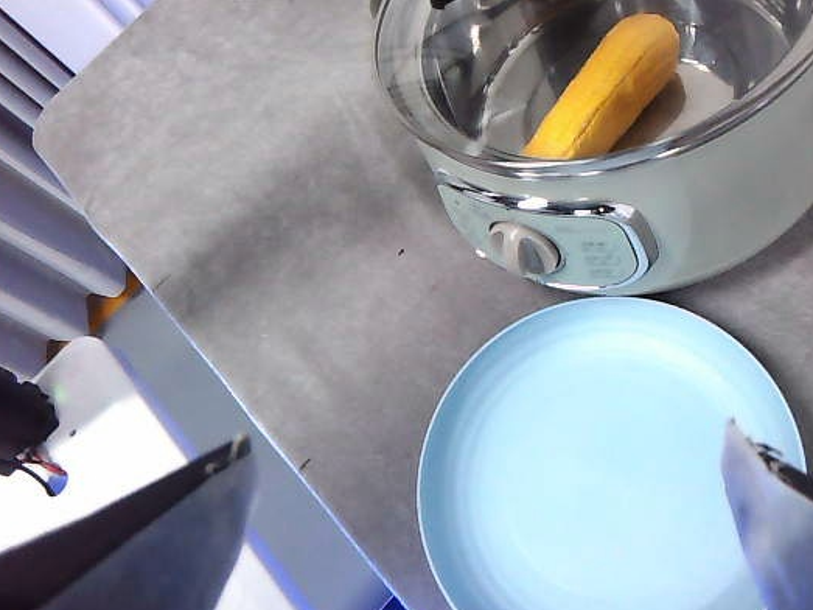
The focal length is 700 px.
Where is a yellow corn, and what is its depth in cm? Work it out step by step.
Location: (605, 89)
Endpoints: (579, 71), (635, 120)
Apparent size = √((635 − 579)² + (120 − 71)²) = 74 px
Actual size ≈ 4.3 cm
Distance from the camera = focal length × actual size ÷ apparent size = 700 × 4.3 ÷ 74 = 40.7 cm
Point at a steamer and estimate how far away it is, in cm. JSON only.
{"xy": [731, 213], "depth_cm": 33.8}
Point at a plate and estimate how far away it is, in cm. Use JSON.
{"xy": [607, 480], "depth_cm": 37.5}
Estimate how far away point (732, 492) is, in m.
0.128
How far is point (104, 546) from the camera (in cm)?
8.7
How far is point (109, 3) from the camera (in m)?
1.305
